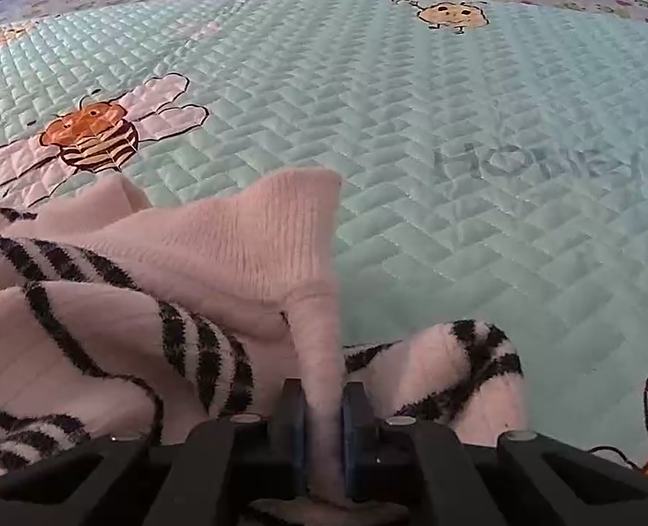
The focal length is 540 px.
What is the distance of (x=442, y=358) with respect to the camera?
5.18 inches

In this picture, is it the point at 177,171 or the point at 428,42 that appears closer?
the point at 177,171

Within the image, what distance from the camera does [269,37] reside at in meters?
0.45

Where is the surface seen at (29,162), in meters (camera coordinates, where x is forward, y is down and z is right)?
(0.307, -0.063, -0.185)

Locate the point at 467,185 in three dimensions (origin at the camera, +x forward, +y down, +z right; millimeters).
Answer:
(254, -37, 68)

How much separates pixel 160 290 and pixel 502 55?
1.171 ft

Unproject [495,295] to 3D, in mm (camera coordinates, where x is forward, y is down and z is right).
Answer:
(196, 12, 63)

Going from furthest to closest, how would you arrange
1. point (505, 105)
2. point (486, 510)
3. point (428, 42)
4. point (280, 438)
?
point (428, 42) → point (505, 105) → point (280, 438) → point (486, 510)

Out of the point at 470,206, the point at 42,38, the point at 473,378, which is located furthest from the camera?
the point at 42,38

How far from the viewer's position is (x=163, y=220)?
6.56 inches

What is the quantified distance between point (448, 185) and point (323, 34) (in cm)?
25.8

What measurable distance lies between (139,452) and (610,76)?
1.381ft

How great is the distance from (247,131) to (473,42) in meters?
0.23

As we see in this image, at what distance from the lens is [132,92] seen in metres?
0.38

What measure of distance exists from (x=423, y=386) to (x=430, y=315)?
0.208 feet

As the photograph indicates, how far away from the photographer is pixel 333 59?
39.6cm

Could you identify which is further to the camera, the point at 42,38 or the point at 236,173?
the point at 42,38

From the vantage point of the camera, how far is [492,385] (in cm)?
12.5

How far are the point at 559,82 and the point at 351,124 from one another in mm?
169

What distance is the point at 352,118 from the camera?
315 millimetres

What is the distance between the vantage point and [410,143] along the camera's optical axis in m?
0.29

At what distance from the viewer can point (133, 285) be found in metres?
0.15

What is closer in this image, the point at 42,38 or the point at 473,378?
the point at 473,378
